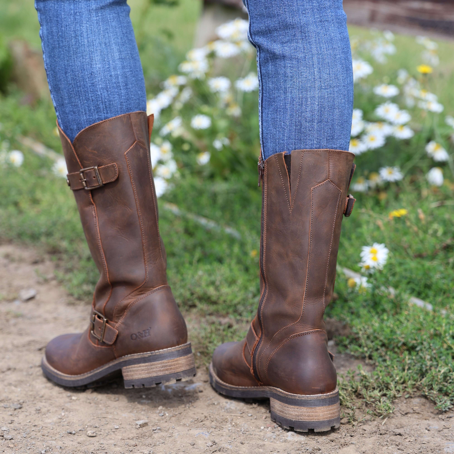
the brown leather boot at (294, 293) vs the metal buckle at (93, 325) (larger): the brown leather boot
the side zipper real-world length: 30.5 cm
the rubber outsole at (135, 369) camera distance: 97.2 cm
